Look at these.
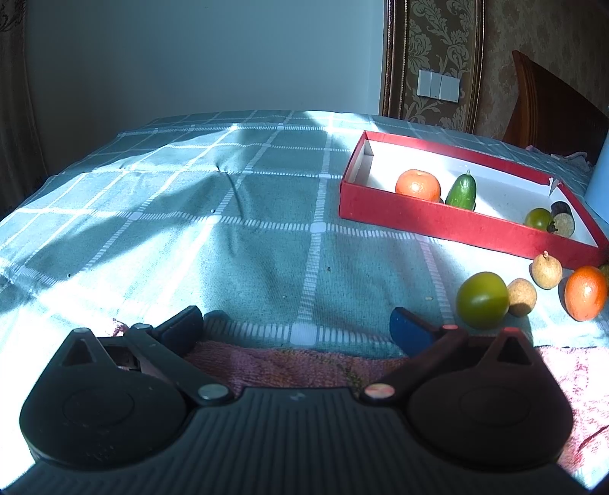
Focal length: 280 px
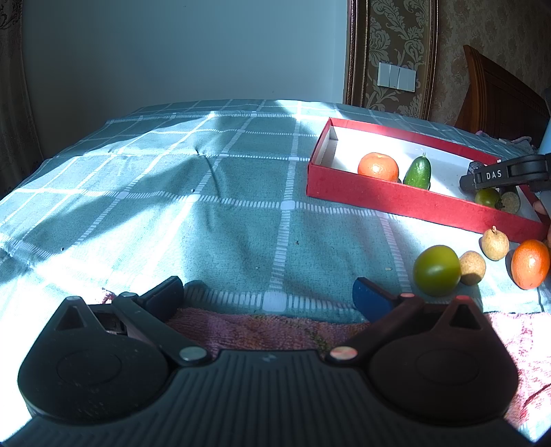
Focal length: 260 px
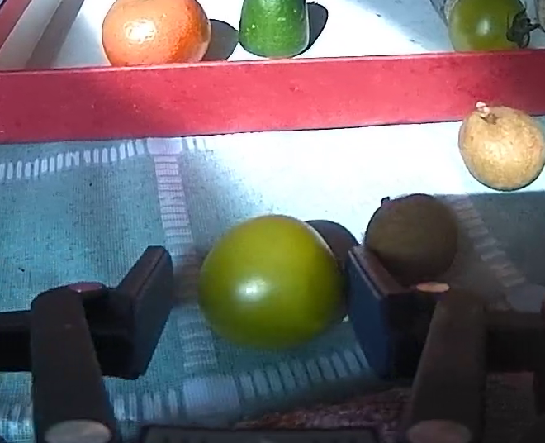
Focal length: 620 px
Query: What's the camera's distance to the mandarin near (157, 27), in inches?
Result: 8.7 inches
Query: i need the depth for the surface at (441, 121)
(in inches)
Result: 8.7 inches
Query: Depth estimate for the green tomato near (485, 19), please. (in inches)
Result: 9.0 inches
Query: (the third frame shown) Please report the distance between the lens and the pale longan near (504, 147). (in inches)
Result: 7.2 inches
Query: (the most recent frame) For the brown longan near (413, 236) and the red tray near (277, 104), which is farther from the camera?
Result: the red tray
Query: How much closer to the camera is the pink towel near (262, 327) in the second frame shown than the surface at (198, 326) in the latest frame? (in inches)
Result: 1.9 inches
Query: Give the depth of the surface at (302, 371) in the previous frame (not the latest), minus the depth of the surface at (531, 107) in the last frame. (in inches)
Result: -6.5 inches
